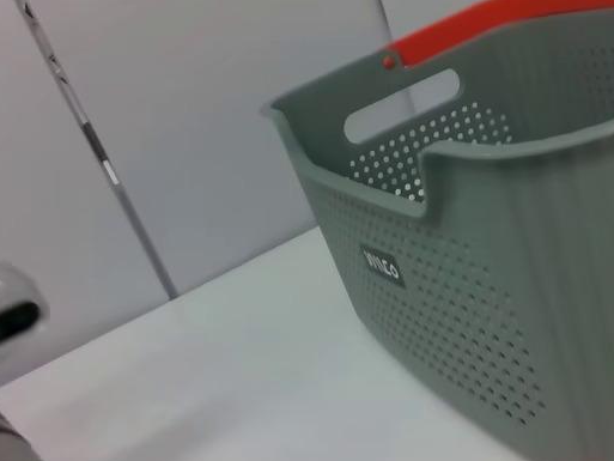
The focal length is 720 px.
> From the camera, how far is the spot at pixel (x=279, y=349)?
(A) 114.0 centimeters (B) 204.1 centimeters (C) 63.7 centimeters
(C)
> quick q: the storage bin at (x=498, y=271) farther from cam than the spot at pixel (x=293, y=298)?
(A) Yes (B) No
(B)
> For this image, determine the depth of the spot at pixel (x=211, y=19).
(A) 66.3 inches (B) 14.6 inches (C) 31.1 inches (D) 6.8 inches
(C)
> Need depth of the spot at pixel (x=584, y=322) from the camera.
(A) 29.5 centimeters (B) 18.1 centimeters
(A)
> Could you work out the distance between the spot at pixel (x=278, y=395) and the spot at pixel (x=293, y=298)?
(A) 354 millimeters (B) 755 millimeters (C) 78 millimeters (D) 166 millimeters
(D)
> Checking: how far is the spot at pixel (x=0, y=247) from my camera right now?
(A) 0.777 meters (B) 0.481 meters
(A)
